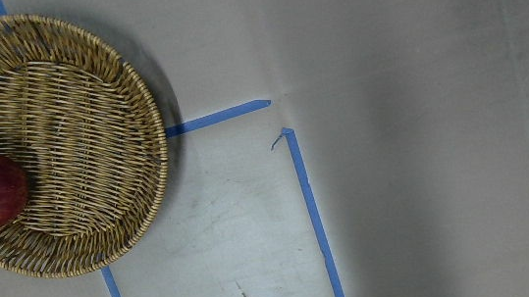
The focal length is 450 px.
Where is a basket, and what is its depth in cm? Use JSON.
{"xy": [79, 140], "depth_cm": 45.9}
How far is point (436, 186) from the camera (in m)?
0.476
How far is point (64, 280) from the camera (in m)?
0.492
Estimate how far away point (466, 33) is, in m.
0.449
